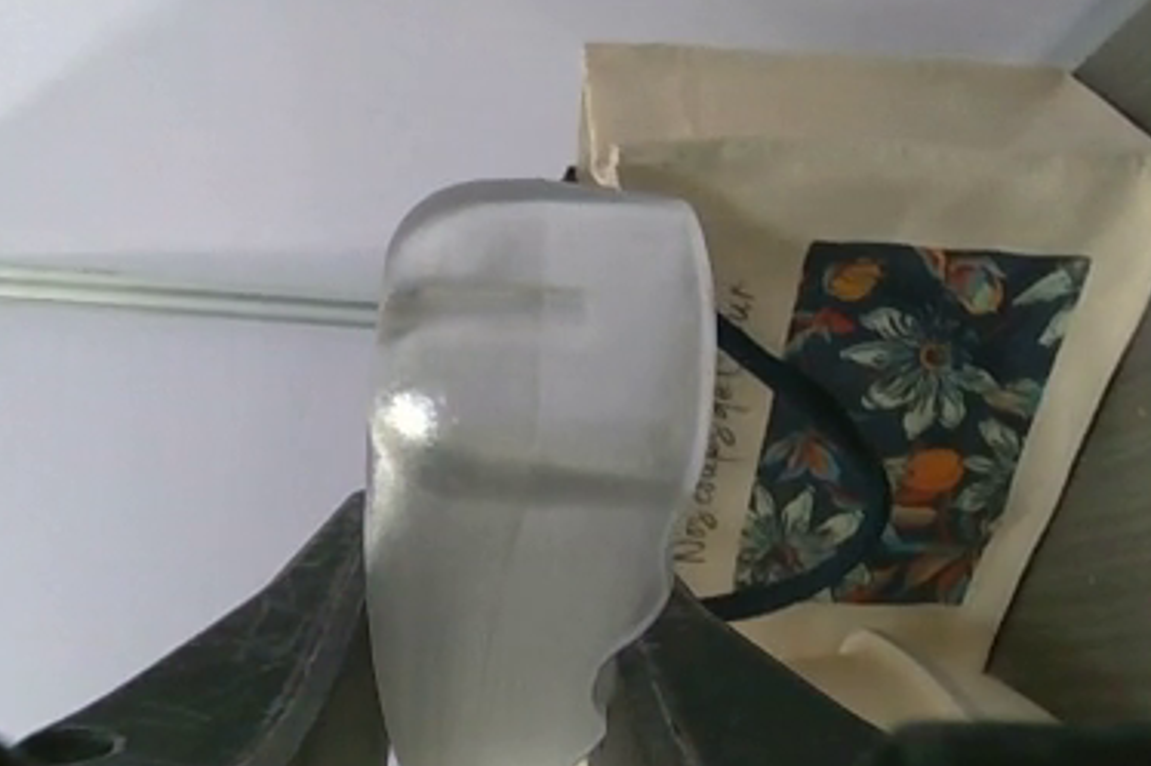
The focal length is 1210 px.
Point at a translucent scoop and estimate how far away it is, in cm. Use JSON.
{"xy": [546, 327], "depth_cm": 7.6}
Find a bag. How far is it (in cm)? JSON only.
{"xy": [943, 235], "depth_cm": 55.6}
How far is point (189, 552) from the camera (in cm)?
113.8
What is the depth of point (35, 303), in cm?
118.7
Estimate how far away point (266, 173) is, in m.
0.92
